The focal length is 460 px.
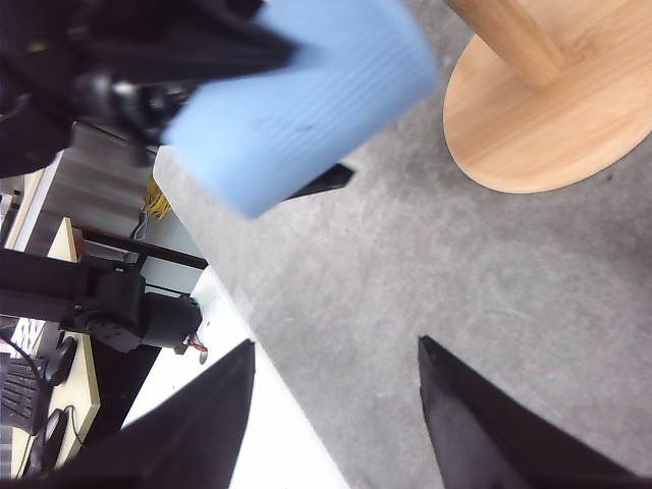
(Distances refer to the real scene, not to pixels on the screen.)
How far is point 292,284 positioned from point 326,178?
0.682 ft

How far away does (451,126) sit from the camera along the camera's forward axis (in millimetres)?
331

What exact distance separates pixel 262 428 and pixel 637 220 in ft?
1.085

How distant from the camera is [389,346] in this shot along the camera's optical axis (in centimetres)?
32.9

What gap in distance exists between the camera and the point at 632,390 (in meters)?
0.216

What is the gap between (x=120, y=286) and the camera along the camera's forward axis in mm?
505

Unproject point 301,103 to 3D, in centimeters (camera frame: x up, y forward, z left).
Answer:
(5.4, 17.8, 1.3)

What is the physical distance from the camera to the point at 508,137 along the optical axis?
0.292m

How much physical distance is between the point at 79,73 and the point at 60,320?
0.348 meters

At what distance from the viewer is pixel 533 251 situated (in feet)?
0.888

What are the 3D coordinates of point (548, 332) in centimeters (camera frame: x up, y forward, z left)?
(-4.8, 25.1, -11.6)

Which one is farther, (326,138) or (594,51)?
(594,51)

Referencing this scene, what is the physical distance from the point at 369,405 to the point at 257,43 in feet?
0.831

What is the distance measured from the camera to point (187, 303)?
56.7 cm

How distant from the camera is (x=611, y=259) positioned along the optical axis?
0.238 meters

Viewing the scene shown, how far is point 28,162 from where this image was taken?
0.821 ft

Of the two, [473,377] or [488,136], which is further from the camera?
[488,136]

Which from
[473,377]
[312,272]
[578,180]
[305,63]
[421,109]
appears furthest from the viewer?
[312,272]

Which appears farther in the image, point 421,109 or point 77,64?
point 421,109

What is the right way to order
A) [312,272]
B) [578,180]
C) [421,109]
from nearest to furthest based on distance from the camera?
[578,180], [421,109], [312,272]

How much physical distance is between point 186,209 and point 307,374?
15.40 inches

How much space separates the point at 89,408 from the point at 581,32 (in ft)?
2.743

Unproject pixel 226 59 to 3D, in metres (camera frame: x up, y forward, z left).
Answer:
(0.067, 0.170, 0.040)
